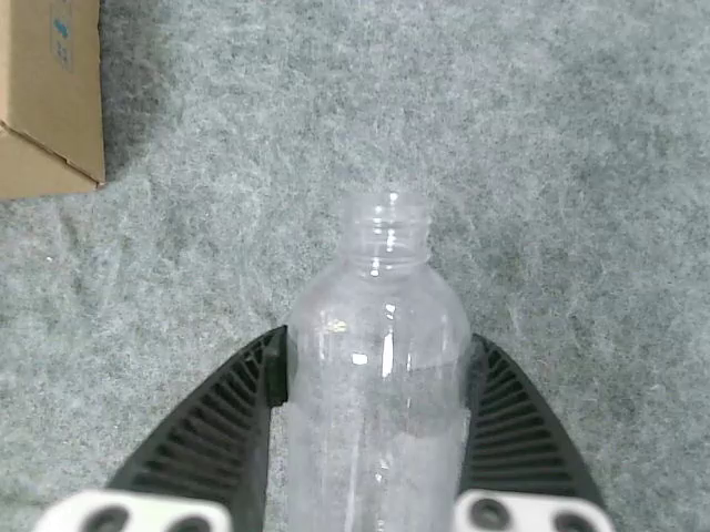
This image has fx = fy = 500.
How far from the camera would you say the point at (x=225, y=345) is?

I'd estimate 17.9 cm.

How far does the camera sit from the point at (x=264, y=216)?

About 18.5 cm.

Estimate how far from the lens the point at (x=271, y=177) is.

Close to 18.7 cm.

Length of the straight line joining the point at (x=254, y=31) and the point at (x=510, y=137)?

Close to 10.8 cm.

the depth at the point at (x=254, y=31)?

Close to 19.7 cm.

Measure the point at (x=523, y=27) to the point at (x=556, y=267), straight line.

It's about 9.5 cm.

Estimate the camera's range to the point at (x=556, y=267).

Its depth is about 18.1 cm.

